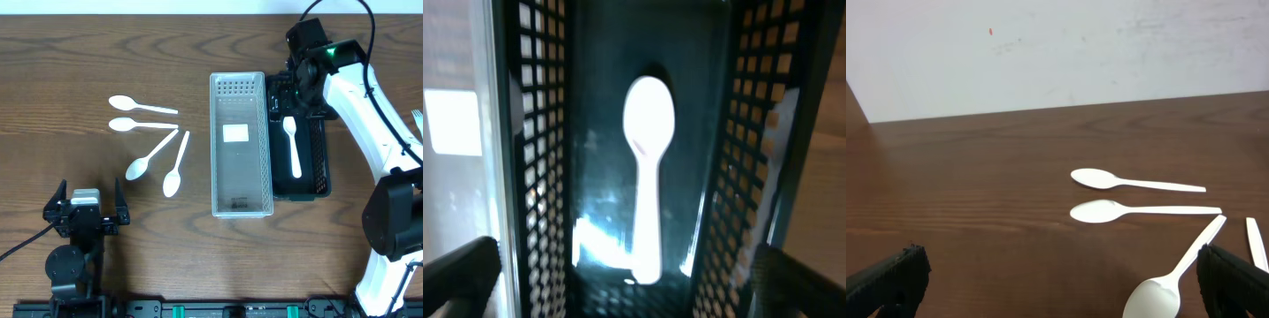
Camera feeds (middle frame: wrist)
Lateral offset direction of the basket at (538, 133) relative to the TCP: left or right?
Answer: left
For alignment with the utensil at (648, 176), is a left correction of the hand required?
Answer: nope
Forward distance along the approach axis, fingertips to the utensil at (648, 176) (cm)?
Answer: 11.0 centimetres
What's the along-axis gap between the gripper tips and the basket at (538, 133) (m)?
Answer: 0.065 metres
